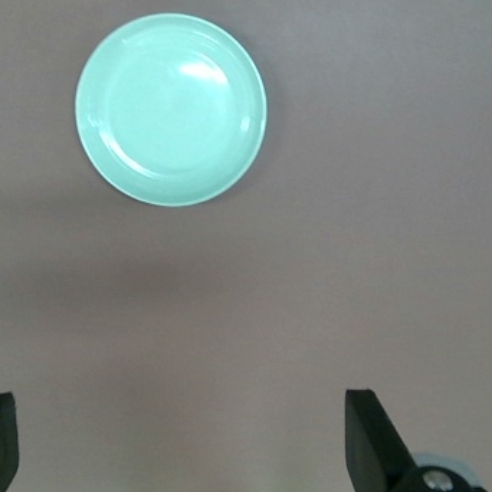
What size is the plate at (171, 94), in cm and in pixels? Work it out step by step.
Real size ≈ 19.9 cm
Edge pixels: (170, 13), (170, 206)
Size in pixels = 206 − 13 = 193 px
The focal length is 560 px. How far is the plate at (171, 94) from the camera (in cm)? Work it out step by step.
Distance = focal length × real size ÷ size in pixels = 560 × 19.9 ÷ 193 = 57.7 cm
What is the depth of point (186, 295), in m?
0.64
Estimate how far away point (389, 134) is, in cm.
60.0
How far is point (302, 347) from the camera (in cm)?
64.5
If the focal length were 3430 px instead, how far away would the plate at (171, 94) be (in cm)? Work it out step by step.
Distance = focal length × real size ÷ size in pixels = 3430 × 19.9 ÷ 193 = 353.7 cm
